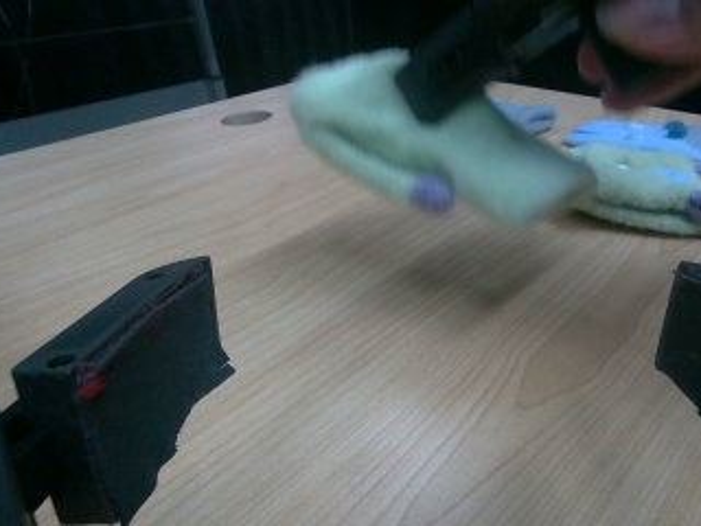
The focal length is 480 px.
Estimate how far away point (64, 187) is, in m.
0.34
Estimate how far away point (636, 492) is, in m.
0.14
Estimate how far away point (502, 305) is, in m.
0.21
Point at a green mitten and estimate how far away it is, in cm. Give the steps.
Pixel: (502, 169)
Edge pixels: (303, 72), (554, 211)
Size in the image = √((554 − 303)² + (211 − 72)²) = 287 px
Real size ≈ 11.2 cm
Depth = focal length × real size / size in the image = 480 × 11.2 / 287 = 18.7 cm
